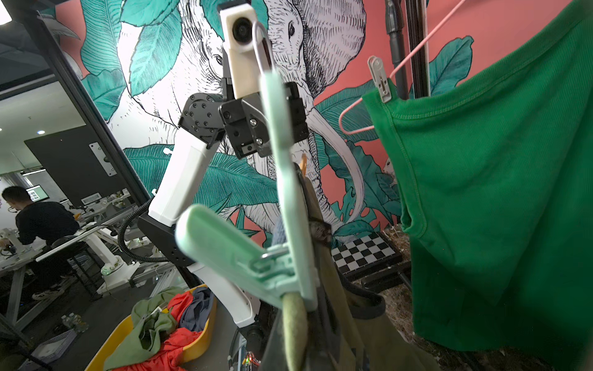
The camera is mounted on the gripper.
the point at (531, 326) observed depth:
14 inches
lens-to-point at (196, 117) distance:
12 inches
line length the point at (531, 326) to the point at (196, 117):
26 inches
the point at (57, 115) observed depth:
25 inches
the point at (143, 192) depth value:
27 inches
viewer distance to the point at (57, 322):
89 inches
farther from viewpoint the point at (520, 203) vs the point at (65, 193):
the point at (65, 193)
